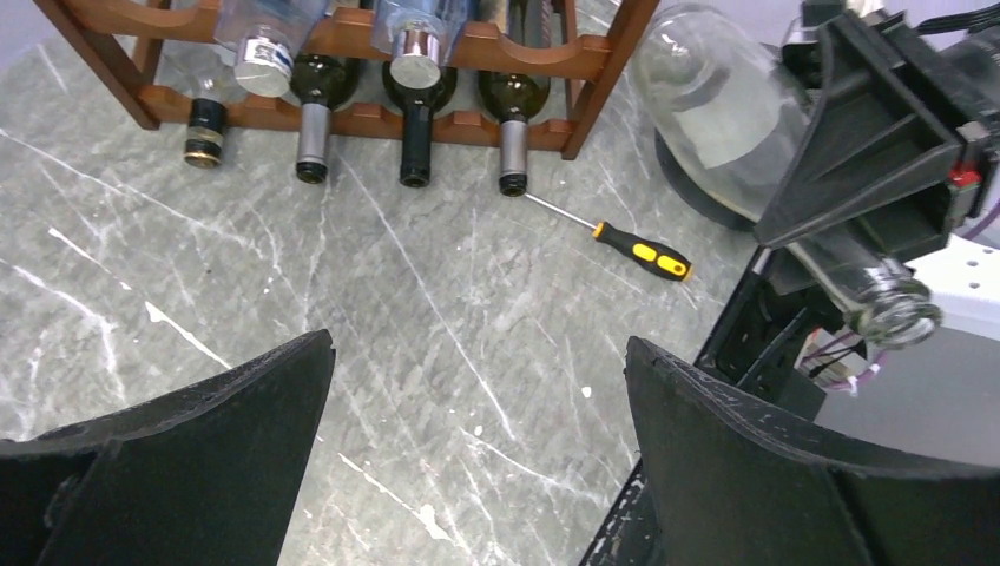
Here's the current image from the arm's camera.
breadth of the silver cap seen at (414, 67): 32 mm
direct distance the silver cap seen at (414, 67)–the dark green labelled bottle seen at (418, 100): 133 mm
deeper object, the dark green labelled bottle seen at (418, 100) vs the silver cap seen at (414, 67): the dark green labelled bottle
